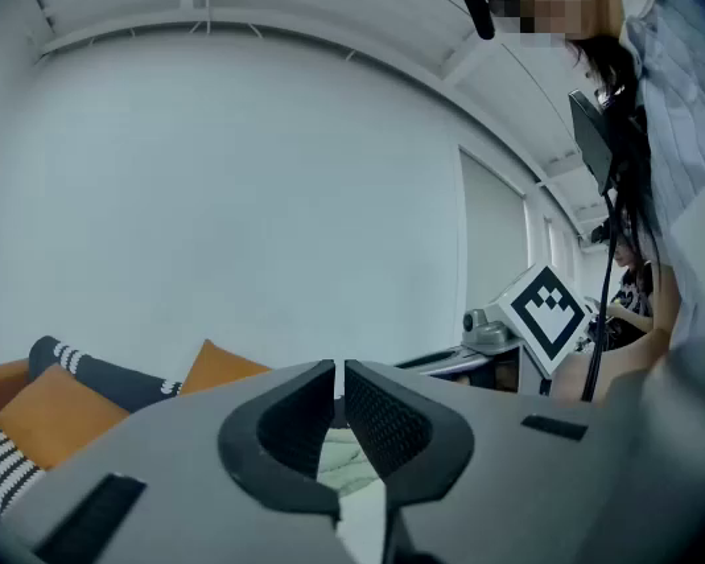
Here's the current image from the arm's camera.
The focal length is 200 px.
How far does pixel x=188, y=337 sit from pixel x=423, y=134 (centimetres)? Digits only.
172.4
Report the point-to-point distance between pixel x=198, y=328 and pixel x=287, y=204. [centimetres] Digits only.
61.6
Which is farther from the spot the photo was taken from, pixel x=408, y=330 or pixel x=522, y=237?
pixel x=522, y=237
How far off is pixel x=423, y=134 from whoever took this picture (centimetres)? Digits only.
111.0
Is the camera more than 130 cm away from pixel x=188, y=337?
no
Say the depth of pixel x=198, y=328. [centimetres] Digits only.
63.7
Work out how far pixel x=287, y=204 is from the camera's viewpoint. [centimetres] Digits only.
78.0
